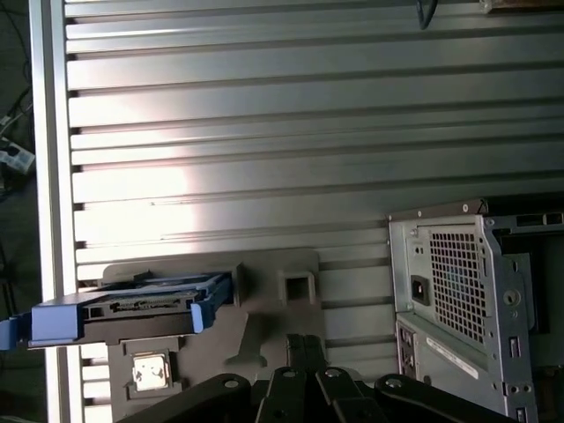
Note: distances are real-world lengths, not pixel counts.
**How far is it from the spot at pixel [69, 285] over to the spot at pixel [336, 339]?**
28.1 centimetres

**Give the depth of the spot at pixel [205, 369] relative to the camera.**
34.9 centimetres

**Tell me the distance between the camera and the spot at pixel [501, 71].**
37.6 centimetres

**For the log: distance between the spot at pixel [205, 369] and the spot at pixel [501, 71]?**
44.5 centimetres

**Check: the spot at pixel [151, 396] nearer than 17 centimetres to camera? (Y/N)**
N

